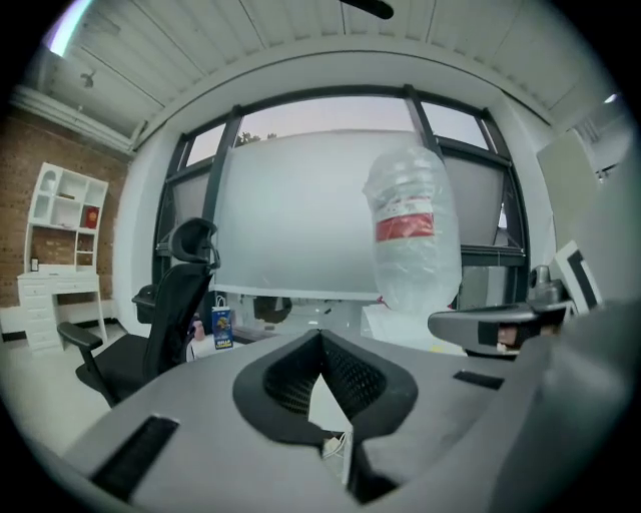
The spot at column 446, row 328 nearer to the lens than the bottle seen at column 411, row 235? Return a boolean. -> True
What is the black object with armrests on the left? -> It is a black office chair.
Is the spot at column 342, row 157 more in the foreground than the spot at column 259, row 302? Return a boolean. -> True
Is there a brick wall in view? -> Yes, there is a brick wall on the left.
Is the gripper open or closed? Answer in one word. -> Open
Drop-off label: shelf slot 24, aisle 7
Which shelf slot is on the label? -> Shelf slot 24
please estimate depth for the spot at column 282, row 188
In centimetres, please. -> The camera is separated from the spot at column 282, row 188 by 100.1 cm.
